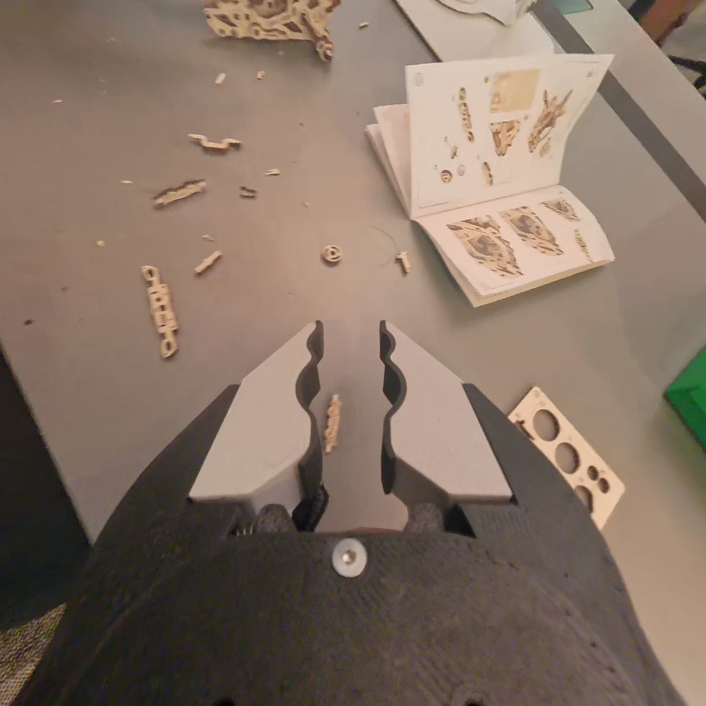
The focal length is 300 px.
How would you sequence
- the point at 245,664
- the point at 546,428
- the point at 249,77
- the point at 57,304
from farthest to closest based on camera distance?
the point at 249,77 → the point at 546,428 → the point at 57,304 → the point at 245,664

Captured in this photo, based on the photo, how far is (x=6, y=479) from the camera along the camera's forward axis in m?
0.150

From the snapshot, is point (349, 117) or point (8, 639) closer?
point (349, 117)

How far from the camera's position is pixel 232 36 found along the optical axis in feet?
0.777

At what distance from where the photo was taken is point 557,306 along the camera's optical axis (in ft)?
0.780

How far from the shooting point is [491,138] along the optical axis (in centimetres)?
22.7

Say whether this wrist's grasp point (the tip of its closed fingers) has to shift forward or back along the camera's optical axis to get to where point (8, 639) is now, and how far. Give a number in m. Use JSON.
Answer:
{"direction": "forward", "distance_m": 0.444}

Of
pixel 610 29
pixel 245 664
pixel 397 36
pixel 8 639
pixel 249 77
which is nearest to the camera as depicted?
pixel 245 664

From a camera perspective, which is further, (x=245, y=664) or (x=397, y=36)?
(x=397, y=36)

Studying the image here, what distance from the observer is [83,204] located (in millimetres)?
177

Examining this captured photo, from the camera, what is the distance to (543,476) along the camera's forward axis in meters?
0.067

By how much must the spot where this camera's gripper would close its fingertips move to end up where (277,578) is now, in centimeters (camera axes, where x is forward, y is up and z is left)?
(-10.6, -5.1, 1.2)

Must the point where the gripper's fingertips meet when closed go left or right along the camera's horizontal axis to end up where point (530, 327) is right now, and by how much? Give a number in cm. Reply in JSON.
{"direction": "right", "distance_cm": 13.5}

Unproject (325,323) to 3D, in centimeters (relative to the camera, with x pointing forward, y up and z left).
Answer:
(19.1, 1.9, 1.8)

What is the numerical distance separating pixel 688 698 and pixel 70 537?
380 millimetres

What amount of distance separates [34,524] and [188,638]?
8.02 inches

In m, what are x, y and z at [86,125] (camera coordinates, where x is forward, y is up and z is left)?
(0.191, 0.146, 0.171)

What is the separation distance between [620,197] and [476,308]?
22.3 cm

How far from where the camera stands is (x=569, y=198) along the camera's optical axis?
263mm

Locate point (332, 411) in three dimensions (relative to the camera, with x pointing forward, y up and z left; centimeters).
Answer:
(17.2, -3.4, 1.2)

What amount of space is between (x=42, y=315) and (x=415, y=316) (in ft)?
0.701

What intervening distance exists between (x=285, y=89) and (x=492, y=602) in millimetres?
321

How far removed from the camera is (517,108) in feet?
0.732

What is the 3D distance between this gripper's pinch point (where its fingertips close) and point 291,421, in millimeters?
82

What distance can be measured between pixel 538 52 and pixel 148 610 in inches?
20.39

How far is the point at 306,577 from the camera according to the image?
0.047 meters
